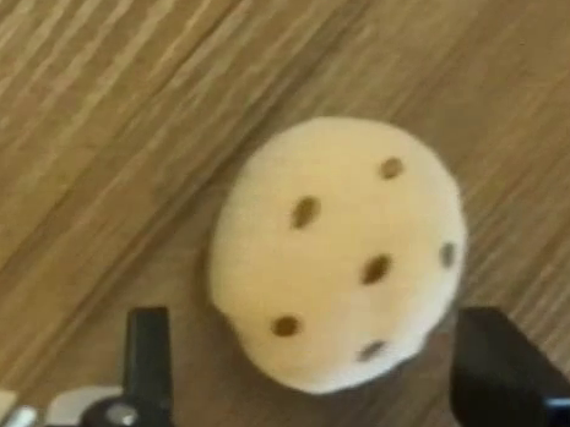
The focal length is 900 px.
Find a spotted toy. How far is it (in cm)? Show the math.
Pixel: (341, 250)
Edges: (264, 374), (409, 132)
Size in pixels = sqrt((409 - 264)**2 + (374 - 132)**2) = 282 px
Physical size ~ 5.5 cm
Depth = focal length * physical size / size in pixels = 900 * 5.5 / 282 = 17.6 cm
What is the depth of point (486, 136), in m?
0.200
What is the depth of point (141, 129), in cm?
18.2
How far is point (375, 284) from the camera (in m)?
0.168
